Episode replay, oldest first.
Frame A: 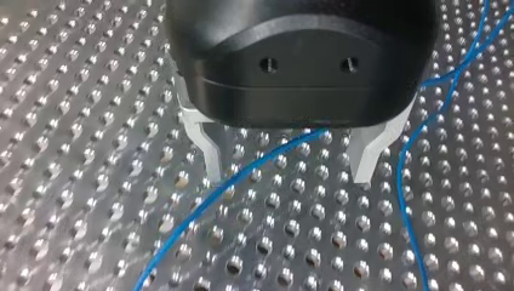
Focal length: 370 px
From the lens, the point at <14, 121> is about 224 millimetres away.
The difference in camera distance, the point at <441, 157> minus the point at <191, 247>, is 60 millimetres.
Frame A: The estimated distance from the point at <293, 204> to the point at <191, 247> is 66 millimetres.
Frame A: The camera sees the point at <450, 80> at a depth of 305 millimetres.
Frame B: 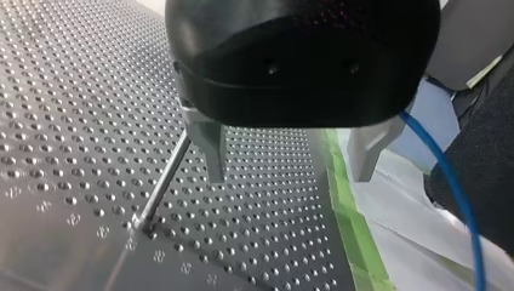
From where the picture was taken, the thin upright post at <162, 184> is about 253 millimetres away.
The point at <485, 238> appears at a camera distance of 721 millimetres.
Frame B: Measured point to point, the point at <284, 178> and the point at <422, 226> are 273 millimetres apart.
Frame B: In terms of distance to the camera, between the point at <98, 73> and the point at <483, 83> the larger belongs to the point at <483, 83>.
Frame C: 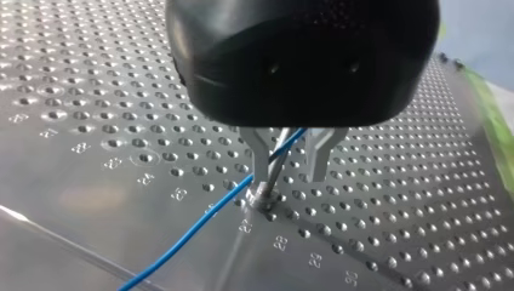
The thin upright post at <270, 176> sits 200 millimetres from the camera.
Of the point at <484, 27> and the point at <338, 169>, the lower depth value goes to the point at <338, 169>.
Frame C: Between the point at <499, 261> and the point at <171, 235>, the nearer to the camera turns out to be the point at <171, 235>.
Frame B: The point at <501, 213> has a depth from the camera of 708 millimetres.
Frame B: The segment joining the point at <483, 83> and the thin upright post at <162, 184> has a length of 1256 millimetres.
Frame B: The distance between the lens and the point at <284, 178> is 448 millimetres.
